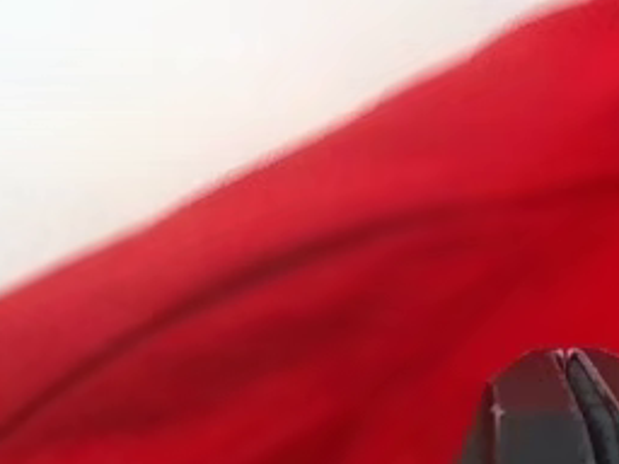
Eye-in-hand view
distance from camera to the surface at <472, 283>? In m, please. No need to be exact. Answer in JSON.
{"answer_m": 0.11}
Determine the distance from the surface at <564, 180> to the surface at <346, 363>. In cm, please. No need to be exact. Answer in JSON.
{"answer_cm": 4}
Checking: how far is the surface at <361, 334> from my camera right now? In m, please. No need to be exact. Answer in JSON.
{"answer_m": 0.11}
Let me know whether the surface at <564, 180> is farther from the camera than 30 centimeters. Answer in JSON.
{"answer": false}
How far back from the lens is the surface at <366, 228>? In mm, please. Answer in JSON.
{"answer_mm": 111}
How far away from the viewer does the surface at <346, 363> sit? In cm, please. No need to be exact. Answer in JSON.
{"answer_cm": 10}
